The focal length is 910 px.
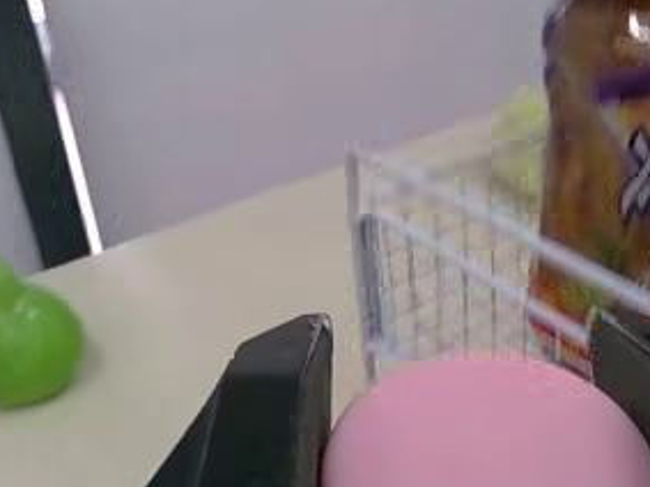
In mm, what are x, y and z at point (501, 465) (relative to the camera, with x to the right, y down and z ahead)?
(16, 20, 79)

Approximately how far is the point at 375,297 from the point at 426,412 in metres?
0.21

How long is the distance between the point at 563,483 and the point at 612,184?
0.637 ft

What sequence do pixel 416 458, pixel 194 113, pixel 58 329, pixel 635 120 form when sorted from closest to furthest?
1. pixel 416 458
2. pixel 635 120
3. pixel 58 329
4. pixel 194 113

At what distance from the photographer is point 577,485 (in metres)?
0.08

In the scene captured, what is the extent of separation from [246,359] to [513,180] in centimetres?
66.0

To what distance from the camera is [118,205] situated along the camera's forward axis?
0.88 meters

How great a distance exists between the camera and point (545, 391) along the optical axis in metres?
0.09

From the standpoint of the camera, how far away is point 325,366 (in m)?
0.09

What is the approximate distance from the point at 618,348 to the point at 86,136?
0.79 m

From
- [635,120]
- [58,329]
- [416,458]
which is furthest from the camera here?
[58,329]

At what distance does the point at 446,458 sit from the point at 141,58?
0.79m

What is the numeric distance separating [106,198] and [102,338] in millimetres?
295

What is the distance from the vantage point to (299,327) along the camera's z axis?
0.09 metres

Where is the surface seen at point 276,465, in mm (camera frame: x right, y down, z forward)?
(-4, 17, 68)

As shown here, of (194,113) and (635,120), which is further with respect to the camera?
(194,113)

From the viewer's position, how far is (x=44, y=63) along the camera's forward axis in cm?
78.5

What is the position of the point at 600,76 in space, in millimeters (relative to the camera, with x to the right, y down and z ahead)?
(76, -46, 246)

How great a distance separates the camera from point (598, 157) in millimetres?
256

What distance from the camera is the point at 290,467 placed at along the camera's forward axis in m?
0.07

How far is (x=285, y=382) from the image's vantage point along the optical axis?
7.8cm

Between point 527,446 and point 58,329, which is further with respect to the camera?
point 58,329
